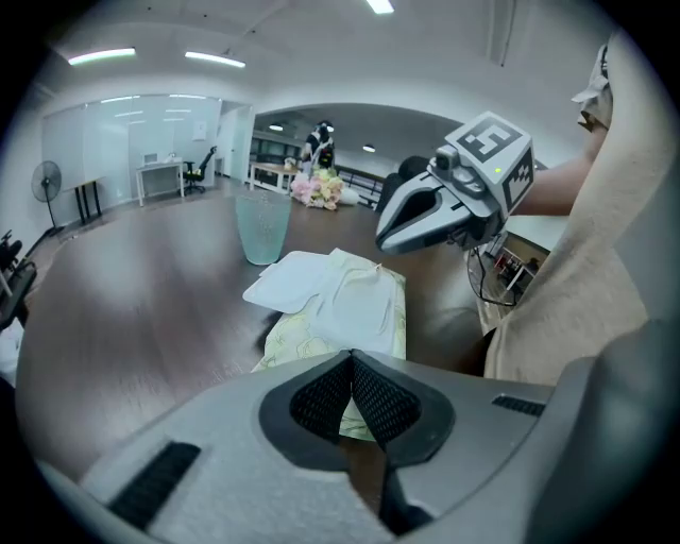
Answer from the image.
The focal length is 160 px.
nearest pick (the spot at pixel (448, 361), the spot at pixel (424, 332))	spot at pixel (448, 361)
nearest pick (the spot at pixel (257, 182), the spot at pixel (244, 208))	spot at pixel (244, 208)
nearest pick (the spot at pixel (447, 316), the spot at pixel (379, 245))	spot at pixel (379, 245)
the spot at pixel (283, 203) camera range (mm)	201
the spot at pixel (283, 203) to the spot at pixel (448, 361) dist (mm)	307
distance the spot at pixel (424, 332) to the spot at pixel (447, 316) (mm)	83
